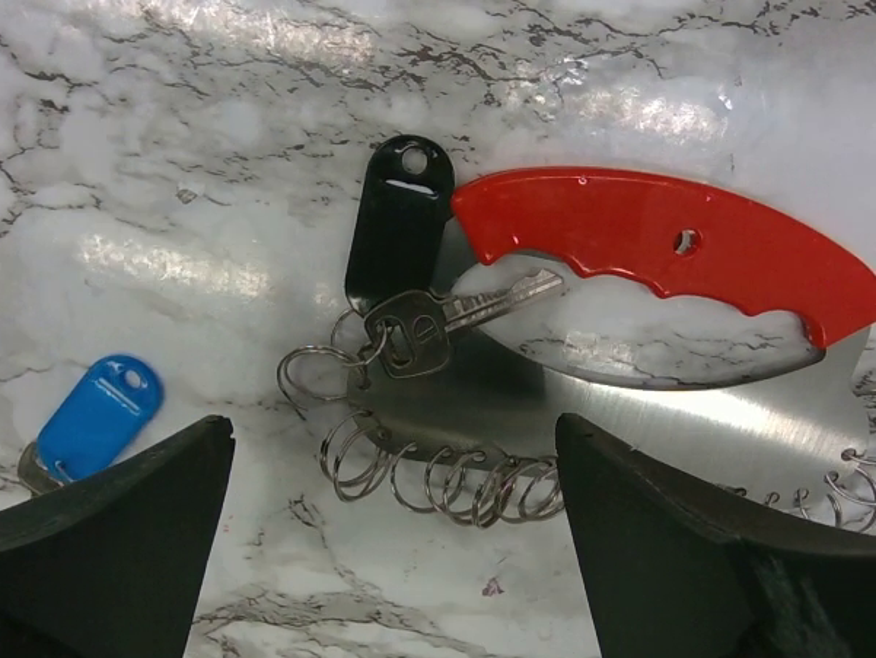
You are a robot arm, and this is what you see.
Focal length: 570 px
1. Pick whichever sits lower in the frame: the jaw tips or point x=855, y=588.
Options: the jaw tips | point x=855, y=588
point x=855, y=588
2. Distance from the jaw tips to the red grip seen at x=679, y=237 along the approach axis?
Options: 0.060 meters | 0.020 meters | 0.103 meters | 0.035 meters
0.035 meters
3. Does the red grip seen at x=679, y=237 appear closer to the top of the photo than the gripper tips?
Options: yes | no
yes
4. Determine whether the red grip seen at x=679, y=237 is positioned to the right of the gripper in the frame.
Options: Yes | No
Yes
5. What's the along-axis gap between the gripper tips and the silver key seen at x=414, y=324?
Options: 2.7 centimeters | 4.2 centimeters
2.7 centimeters
